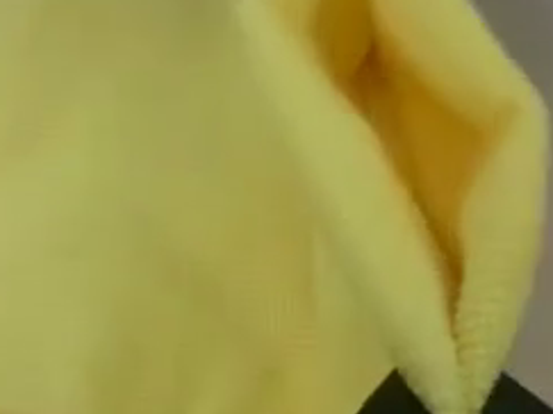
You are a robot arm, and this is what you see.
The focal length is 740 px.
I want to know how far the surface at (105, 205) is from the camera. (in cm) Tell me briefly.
Maybe 17.5 cm.
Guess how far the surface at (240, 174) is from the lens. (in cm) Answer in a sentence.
It's 17.6 cm away.
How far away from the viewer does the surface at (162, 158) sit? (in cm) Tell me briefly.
Roughly 18.0 cm.
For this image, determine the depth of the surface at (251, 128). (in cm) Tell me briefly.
18.2 cm or so.
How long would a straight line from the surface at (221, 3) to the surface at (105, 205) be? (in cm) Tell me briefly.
6.2 cm or so.
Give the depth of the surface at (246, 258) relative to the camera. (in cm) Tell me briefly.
Somewhere near 16.6 cm.
